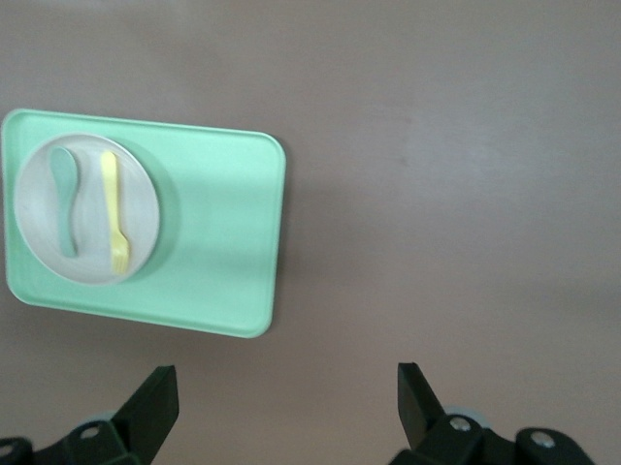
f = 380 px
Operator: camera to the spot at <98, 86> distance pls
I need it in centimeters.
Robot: 47
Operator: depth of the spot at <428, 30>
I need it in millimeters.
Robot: 421
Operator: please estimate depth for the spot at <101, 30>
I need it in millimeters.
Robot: 462
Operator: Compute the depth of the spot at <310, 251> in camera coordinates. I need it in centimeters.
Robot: 48
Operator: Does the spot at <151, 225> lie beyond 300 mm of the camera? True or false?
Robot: true
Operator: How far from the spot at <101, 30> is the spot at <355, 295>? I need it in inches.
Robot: 18
